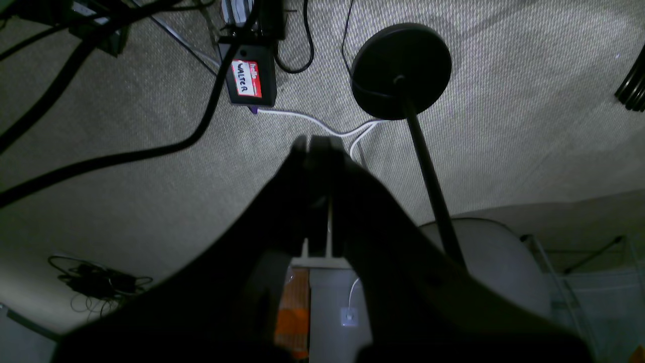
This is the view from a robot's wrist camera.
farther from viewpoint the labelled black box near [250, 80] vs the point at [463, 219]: the point at [463, 219]
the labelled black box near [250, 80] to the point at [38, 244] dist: 148 centimeters
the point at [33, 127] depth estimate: 75 centimeters
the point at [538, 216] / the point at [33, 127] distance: 174 centimeters
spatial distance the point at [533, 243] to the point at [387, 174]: 91 centimeters
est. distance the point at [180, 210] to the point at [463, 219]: 113 centimeters
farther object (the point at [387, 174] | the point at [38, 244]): the point at [38, 244]
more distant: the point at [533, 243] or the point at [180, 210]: the point at [533, 243]
